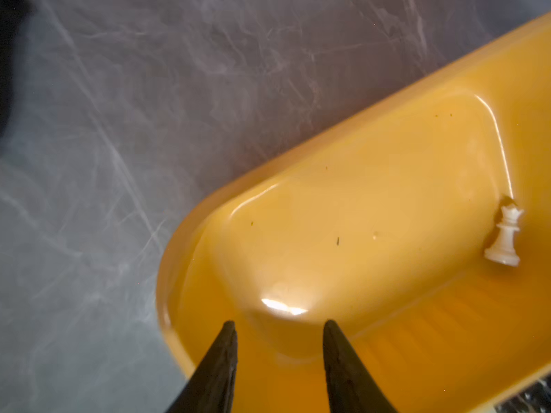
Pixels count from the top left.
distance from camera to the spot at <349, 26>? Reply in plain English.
Depth: 0.143 meters.
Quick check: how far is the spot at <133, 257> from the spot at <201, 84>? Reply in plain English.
They're about 0.113 meters apart.
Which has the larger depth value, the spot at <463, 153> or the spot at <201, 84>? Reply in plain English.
I think the spot at <463, 153>.
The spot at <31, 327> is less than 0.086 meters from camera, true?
no
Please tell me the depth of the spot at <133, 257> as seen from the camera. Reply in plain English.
Its depth is about 0.157 meters.
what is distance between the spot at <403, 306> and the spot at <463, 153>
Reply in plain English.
Somewhere around 0.116 meters.
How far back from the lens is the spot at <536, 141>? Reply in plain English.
Looks like 0.144 meters.
